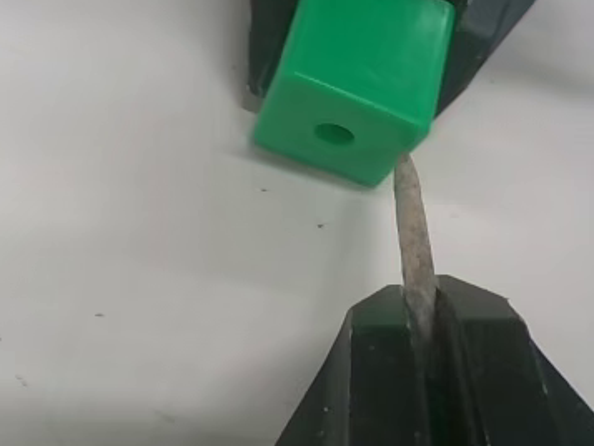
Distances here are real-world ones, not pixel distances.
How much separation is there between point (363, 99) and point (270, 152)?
0.028 meters

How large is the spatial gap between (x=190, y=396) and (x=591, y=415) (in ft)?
0.225

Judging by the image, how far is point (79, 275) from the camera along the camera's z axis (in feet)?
0.387

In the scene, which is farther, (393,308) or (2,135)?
(2,135)

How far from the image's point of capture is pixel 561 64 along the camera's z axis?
0.169m

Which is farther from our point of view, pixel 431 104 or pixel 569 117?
pixel 569 117

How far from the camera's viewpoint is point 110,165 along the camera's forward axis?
128mm

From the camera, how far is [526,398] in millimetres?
65

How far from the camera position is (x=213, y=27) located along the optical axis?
0.476ft

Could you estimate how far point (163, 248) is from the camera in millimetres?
123

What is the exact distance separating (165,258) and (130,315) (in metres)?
0.012

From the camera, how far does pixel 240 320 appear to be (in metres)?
0.120

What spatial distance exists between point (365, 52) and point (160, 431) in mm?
73

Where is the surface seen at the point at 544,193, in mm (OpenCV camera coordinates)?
(58, -7, 149)

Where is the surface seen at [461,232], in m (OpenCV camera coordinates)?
(0.035, 0.002, 0.138)

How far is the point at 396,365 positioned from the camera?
69 millimetres

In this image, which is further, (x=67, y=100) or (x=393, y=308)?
(x=67, y=100)

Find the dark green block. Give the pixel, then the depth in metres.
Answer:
(353, 64), 0.114 metres
